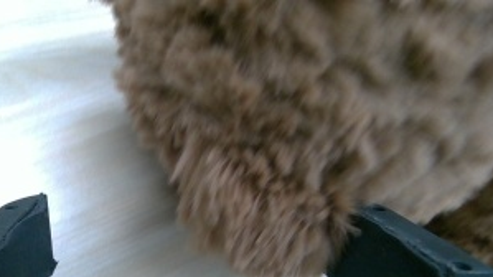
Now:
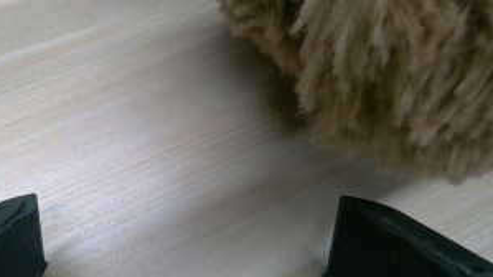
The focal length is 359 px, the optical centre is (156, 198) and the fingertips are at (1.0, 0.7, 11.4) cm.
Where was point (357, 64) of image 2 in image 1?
[204, 215]
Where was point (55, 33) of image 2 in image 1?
out of view
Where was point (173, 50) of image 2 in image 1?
[95, 132]
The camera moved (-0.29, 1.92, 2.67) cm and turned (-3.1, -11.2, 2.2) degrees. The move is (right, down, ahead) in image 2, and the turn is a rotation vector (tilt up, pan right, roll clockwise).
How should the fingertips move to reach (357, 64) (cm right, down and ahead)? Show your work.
In image 1: (204, 215)
Lens distortion: small
Corrected for the turn = (204, 215) rotated by (3.1, 11.2, -2.2) degrees = (279, 193)
Parallax in y = 193 − 64 = 129 px
Pixels from centre = 193 − 198 = -5 px
Depth = (focal length × move down − pixels from centre × move ahead) / parallax = (359 × 1.92 − (-5) × 2.67) / 129 = (689.28 − (-13.35)) / 129 = 702.63 / 129 = 5.4 cm
Right of the camera = (x − centre x) × depth / focal length = (357 − 156) × 5.4 / 359 = 3.0 cm
Down from the camera = (y − centre y) × depth / focal length = (64 − 198) × 5.4 / 359 = -2.0 cm
From the fingertips = (right, down, depth) − fingertips = (3.0, -2.0, 5.4) − (1.0, 0.7, 11.4) = (2.0, -2.7, -6.0) cm
Is that point where the fingertips would close? no
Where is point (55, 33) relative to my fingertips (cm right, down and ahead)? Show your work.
In image 1: out of view, so can't triangulate
Depth by eye ≈ 14.9 cm
Right of the camera = (x − centre x) × depth / focal length = (55 − 156) × 14.9 / 359 = -4.2 cm
Down from the camera = (y − centre y) × depth / focal length = (33 − 198) × 14.9 / 359 = -6.8 cm
From the fingertips = (right, down, depth) − fingertips = (-4.2, -6.8, 14.9) − (1.0, 0.7, 11.4) = (-5.2, -7.5, 3.5) cm
Is that point where the fingertips would close? no
